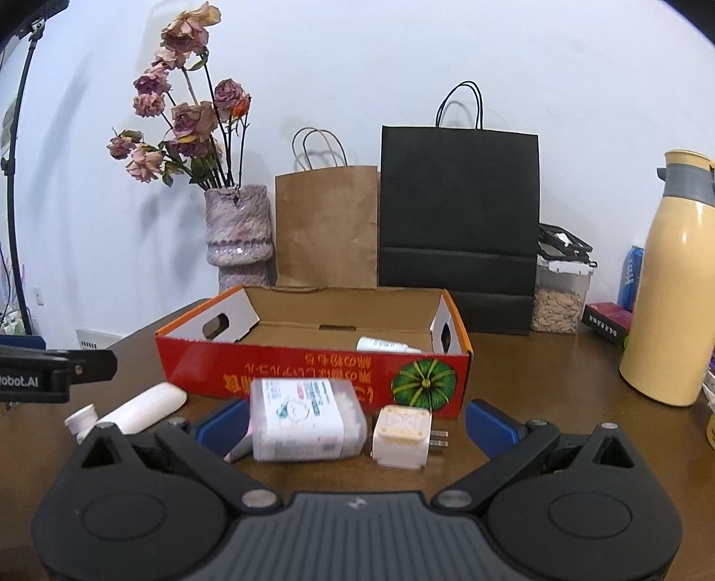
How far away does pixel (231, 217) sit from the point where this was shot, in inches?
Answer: 21.5
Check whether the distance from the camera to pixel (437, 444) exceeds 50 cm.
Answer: nope
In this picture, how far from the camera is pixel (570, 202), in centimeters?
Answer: 51.6
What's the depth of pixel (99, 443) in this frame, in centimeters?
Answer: 6.4
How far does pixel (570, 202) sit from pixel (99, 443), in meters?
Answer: 0.709
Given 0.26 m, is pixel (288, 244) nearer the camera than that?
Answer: nope
